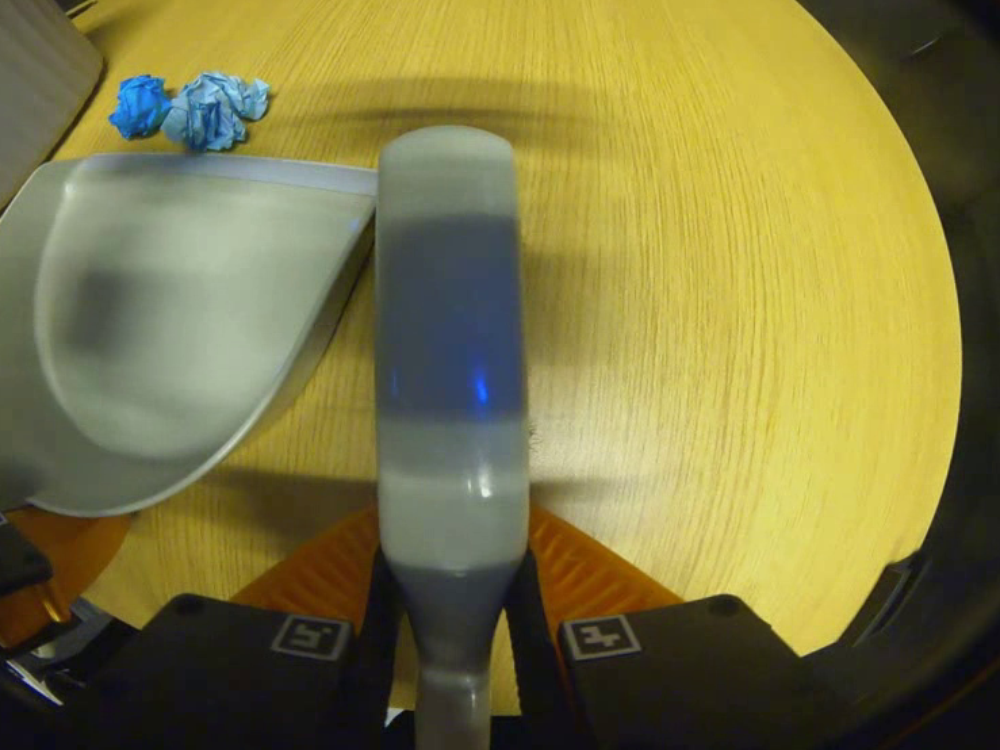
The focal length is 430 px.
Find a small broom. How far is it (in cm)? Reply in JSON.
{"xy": [449, 348], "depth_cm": 9.4}
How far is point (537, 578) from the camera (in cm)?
9.0
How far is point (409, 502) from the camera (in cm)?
9.1
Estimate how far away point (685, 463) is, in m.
0.134
